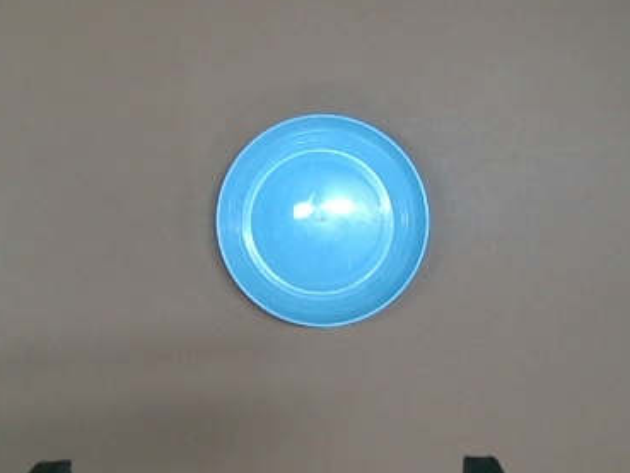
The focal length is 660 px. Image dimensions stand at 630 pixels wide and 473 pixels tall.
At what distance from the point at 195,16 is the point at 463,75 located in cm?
27.0

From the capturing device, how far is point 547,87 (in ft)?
2.140

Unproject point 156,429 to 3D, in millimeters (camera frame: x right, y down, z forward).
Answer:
(-152, 185, 632)

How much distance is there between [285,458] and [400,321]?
0.171 meters

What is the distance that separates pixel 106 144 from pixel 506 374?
0.447 meters

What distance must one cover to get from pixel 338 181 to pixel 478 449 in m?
0.292

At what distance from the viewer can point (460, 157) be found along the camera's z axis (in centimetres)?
64.7

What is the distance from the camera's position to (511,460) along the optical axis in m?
0.640

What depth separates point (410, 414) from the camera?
639 mm

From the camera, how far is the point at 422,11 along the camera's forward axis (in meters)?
0.651

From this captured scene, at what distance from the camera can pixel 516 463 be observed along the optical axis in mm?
640

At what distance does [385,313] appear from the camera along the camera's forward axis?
641 mm

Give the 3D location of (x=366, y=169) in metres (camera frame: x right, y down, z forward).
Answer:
(0.049, -0.064, 0.637)

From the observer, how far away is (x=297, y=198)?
2.083 feet

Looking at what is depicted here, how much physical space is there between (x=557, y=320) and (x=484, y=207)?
0.131 meters

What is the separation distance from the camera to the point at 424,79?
0.649 meters

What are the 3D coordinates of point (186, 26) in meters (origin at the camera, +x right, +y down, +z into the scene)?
(-0.125, -0.206, 0.644)

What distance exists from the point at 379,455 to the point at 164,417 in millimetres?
209
